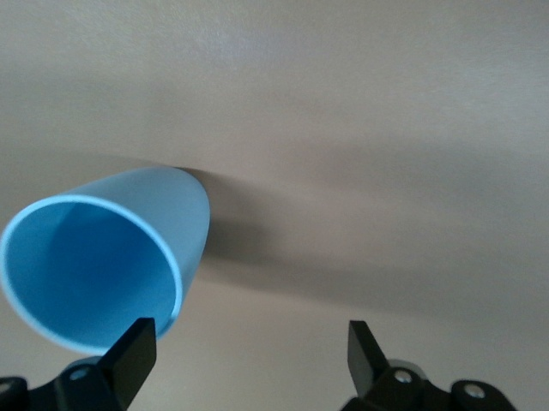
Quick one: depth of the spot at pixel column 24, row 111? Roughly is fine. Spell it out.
twenty-two centimetres
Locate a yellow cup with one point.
not in this picture
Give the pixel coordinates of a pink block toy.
not visible
